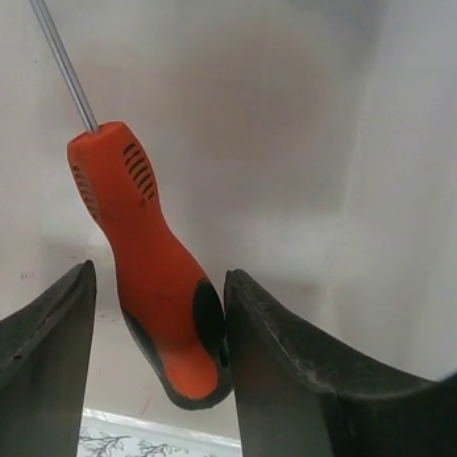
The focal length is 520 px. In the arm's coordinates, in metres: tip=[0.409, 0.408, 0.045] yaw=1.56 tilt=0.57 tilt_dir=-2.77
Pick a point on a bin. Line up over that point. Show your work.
Bin: at (294, 136)
Where the gripper would land: (158, 279)
Offset right in the image ≈ 0.035 m
Offset up in the image ≈ 0.037 m
Image right, in the arm's axes = (cos(yaw), sin(yaw)) = (cos(1.56), sin(1.56)) = (0.011, 1.000)
Image up, in the arm's axes = (-sin(yaw), cos(yaw)) = (-1.000, 0.011)
Move = offset right · image right + offset up · image up = 0.035 · (0.011, 1.000) + 0.037 · (-1.000, 0.011) = (-0.037, 0.035) m
Goal = tip + move = (0.409, 0.408) + (-0.037, 0.035) = (0.372, 0.443) m
Length of the move = √((-0.037)² + 0.035²) = 0.051 m
Already lined up (within 0.02 m)? 0.051 ≥ 0.02, so no
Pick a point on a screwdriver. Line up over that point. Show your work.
Screwdriver: at (137, 216)
Where the gripper would land: (158, 279)
Offset right in the image ≈ 0.001 m
Offset up in the image ≈ 0.027 m
Image right, in the arm's axes = (cos(yaw), sin(yaw)) = (cos(1.56), sin(1.56)) = (0.011, 1.000)
Image up, in the arm's axes = (-sin(yaw), cos(yaw)) = (-1.000, 0.011)
Move = offset right · image right + offset up · image up = 0.001 · (0.011, 1.000) + 0.027 · (-1.000, 0.011) = (-0.027, 0.001) m
Goal = tip + move = (0.409, 0.408) + (-0.027, 0.001) = (0.382, 0.409) m
Length of the move = √((-0.027)² + 0.001²) = 0.027 m
Already lined up (within 0.02 m)? 0.027 ≥ 0.02, so no
